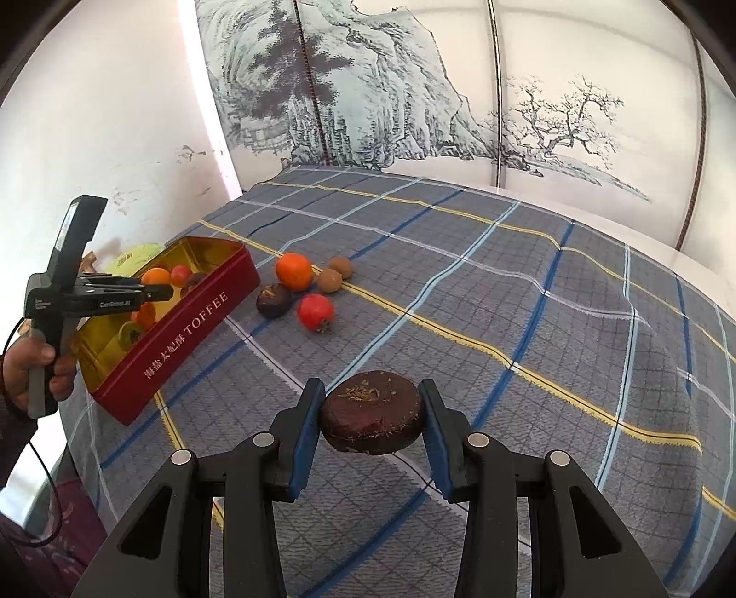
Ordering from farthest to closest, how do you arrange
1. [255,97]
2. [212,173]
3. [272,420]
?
[212,173], [255,97], [272,420]

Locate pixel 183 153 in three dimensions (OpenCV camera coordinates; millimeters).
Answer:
(-741, -632, 821)

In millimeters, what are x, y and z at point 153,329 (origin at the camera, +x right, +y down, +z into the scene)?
(-193, 16, 200)

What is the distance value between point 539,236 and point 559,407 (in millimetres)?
255

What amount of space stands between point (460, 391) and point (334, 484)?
0.10 m

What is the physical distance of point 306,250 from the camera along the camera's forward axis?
348mm

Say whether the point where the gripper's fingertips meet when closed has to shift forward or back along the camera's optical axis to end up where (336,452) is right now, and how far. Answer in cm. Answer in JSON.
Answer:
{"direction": "forward", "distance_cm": 3.5}

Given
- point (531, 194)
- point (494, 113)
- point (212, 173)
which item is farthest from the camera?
point (212, 173)

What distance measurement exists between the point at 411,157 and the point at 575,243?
1.596ft

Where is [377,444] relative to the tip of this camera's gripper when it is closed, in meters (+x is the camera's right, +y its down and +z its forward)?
(0.002, 0.010, -0.038)

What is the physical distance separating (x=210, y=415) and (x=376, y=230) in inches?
11.75

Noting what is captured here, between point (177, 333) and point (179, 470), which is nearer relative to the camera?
point (179, 470)

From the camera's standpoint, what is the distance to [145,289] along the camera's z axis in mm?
220

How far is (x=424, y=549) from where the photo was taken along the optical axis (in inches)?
4.40

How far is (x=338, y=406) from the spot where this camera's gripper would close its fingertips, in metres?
0.03

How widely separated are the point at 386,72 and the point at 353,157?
273mm

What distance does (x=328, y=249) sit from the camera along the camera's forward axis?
0.34m

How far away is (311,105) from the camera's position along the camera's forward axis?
64.6 cm

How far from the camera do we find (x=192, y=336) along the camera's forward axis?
242 millimetres

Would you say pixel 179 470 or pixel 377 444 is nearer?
pixel 179 470

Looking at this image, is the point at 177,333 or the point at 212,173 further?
the point at 212,173

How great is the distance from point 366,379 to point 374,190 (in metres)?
0.47

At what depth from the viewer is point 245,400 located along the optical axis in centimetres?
20.1

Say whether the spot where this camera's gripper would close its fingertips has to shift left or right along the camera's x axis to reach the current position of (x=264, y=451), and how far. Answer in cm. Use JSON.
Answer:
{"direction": "left", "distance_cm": 3.2}

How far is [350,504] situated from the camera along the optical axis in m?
0.14

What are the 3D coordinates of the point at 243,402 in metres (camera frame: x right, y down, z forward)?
(-0.099, 0.071, 0.200)

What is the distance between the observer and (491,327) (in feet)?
0.73
